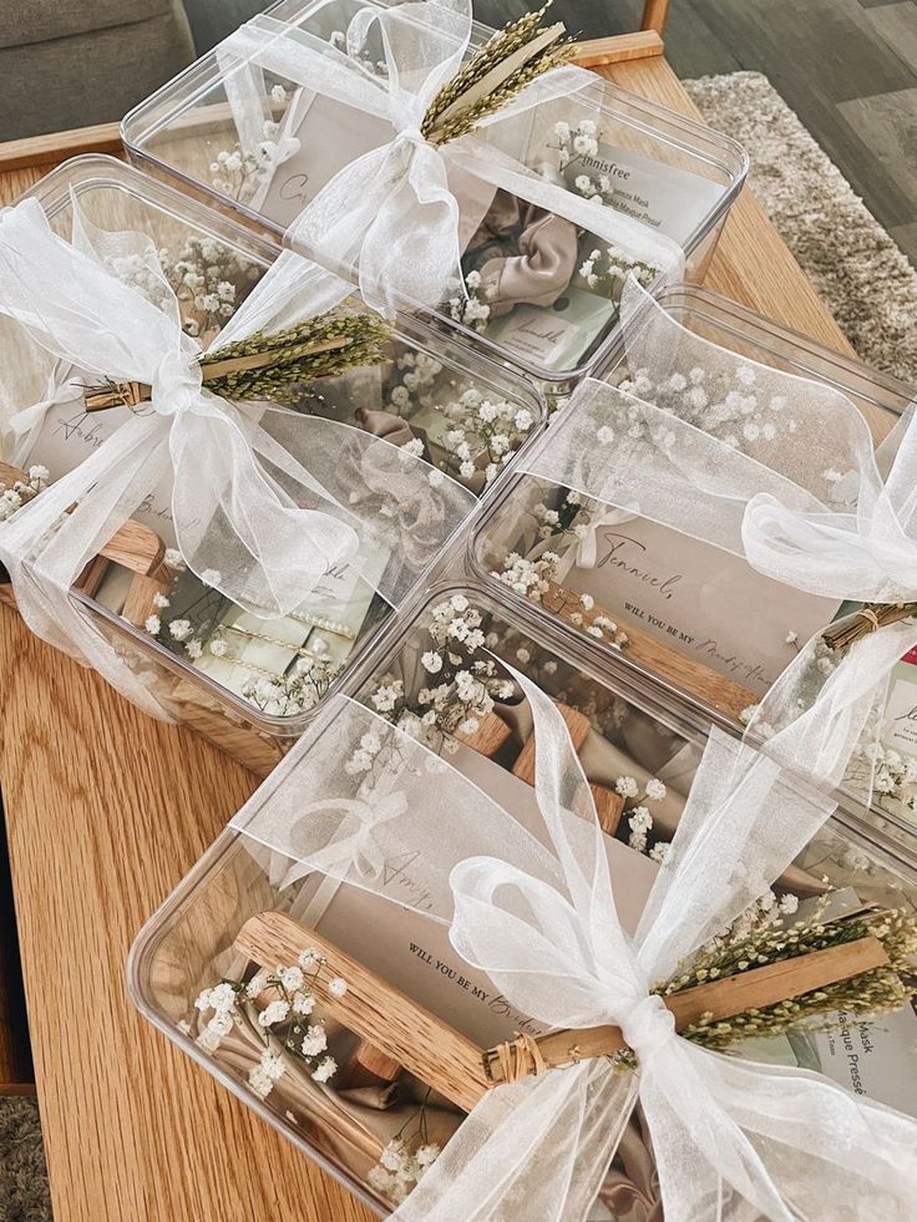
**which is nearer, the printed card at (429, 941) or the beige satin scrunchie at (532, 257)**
the printed card

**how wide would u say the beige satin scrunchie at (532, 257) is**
roughly 3.5 inches

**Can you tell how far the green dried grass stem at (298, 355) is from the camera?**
It's 35.4 inches away.

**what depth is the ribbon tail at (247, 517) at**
It's about 34.7 inches away.

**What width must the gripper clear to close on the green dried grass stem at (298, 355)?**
roughly 1.2 inches

